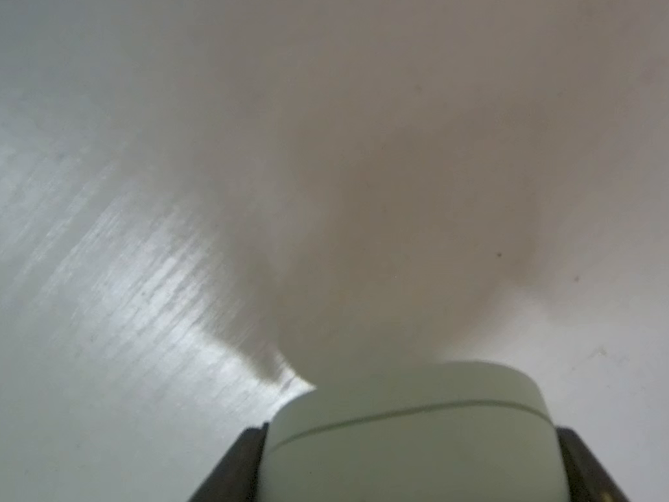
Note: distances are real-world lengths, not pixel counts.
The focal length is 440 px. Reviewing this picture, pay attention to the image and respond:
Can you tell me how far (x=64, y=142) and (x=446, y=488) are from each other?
86mm

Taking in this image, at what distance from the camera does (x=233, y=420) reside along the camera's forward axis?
117 mm

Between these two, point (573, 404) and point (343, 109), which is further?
point (573, 404)

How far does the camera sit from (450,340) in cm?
11.3

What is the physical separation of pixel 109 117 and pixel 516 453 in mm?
90

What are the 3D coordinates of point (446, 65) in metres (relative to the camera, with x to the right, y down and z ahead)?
(0.022, -0.034, 0.081)

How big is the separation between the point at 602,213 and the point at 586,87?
1.22 inches

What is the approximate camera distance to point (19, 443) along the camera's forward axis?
11.3 cm

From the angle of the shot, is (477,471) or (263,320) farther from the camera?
(263,320)

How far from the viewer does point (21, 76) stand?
0.255 feet

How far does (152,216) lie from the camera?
0.091m

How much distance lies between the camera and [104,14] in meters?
0.074

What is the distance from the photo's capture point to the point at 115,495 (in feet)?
0.406

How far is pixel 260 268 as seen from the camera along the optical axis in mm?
98

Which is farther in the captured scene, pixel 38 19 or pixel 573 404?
pixel 573 404

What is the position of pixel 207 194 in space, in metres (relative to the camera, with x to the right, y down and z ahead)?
(-0.024, -0.011, 0.090)
